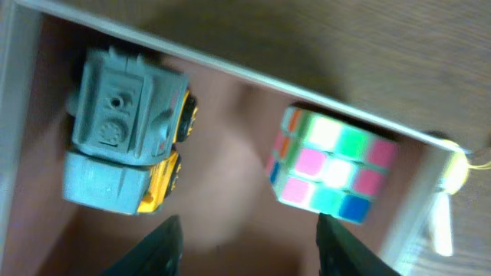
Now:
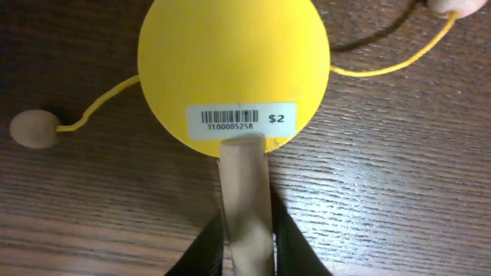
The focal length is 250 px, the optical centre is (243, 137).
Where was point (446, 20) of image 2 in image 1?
out of view
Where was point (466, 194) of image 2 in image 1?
out of view
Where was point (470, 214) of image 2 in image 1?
out of view
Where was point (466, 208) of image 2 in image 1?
out of view
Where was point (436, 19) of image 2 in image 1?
out of view
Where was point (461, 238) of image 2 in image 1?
out of view
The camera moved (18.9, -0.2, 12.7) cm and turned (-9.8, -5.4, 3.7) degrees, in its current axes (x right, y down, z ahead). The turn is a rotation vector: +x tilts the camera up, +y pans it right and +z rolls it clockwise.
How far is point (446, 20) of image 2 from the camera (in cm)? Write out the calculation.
Match in image 1: out of view, so can't triangulate
Depth ≈ 7.1 cm
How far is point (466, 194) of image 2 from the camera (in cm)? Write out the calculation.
Match in image 1: out of view, so can't triangulate
Depth ≈ 9.3 cm
